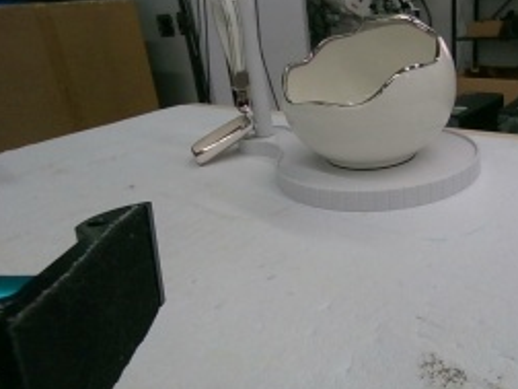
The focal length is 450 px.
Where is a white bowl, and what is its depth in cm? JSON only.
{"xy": [352, 114], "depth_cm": 29.8}
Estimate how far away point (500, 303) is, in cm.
20.4
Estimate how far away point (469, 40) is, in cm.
285.1
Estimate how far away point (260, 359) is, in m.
0.19
